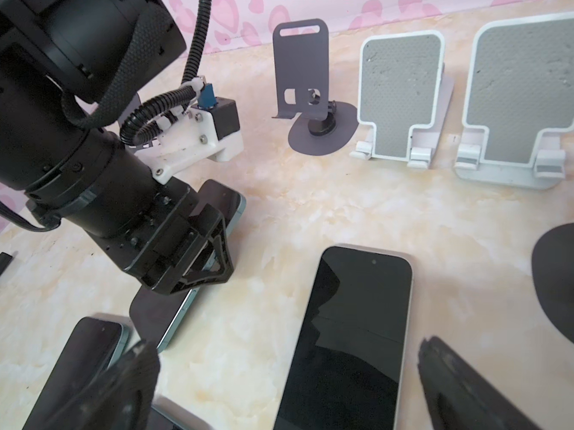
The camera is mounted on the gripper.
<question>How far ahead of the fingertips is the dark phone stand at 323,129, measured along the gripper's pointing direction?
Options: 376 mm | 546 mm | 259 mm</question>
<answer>259 mm</answer>
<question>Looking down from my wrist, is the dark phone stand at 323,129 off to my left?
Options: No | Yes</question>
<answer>No</answer>
